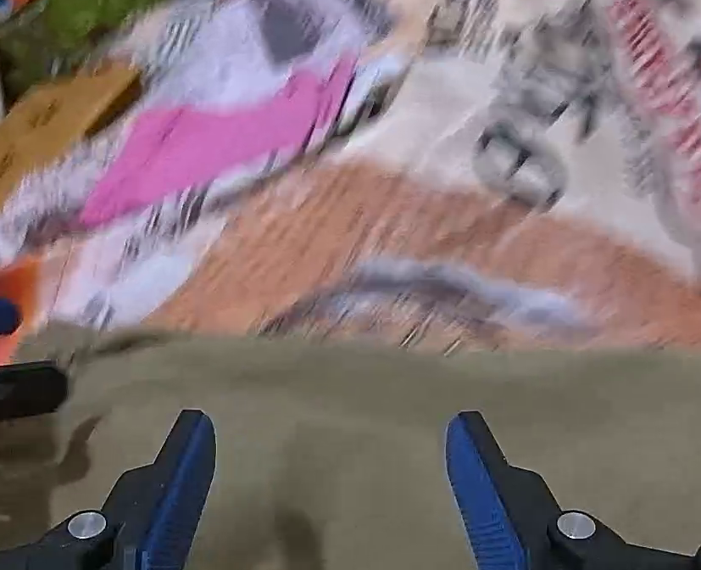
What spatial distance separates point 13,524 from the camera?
0.170 meters

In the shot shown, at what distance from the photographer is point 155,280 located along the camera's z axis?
321 millimetres

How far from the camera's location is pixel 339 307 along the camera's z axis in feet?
0.852

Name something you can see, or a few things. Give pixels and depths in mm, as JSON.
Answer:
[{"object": "brown cardboard sheet", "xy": [21, 159], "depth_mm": 654}]

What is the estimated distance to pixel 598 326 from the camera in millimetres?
227

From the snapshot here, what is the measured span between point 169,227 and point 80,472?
0.207 meters

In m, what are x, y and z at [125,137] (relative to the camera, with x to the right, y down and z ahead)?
(-0.244, -0.162, 0.521)

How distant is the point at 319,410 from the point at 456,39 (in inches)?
15.27

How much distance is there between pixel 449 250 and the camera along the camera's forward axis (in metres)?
0.269

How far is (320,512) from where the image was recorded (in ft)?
0.565

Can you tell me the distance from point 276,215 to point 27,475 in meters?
0.206

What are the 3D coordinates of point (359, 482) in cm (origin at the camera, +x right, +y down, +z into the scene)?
(0.4, 7.1, 18.1)

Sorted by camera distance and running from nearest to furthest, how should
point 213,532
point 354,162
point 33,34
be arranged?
1. point 213,532
2. point 354,162
3. point 33,34

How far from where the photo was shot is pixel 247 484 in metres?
0.176

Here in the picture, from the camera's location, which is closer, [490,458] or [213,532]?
[490,458]

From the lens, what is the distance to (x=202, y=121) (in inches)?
19.34

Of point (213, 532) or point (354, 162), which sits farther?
point (354, 162)

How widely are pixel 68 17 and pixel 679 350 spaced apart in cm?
158.1
